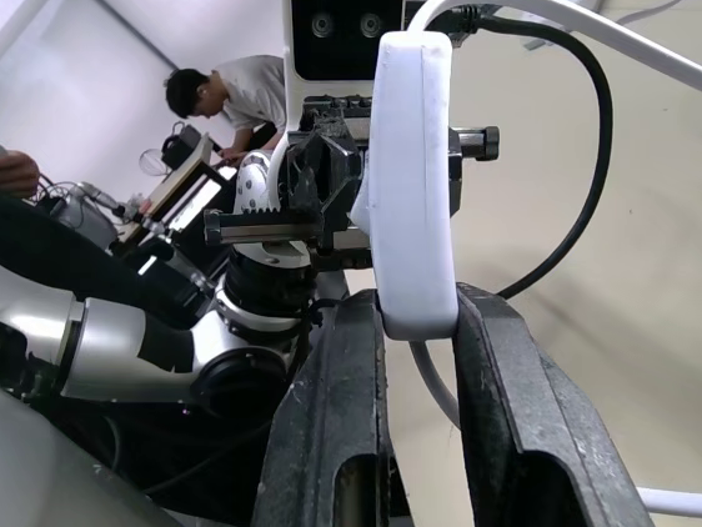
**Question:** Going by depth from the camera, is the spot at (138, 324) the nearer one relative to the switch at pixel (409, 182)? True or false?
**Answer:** False.

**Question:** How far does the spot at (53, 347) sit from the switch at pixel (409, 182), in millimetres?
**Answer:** Approximately 295 mm.

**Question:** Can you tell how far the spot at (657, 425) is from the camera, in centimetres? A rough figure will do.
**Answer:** Approximately 22 cm.

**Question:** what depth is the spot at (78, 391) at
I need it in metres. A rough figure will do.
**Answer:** Approximately 0.31 m.

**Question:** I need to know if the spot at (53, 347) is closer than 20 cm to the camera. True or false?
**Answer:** False.

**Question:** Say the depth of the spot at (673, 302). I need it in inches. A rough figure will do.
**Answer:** Approximately 10 in.

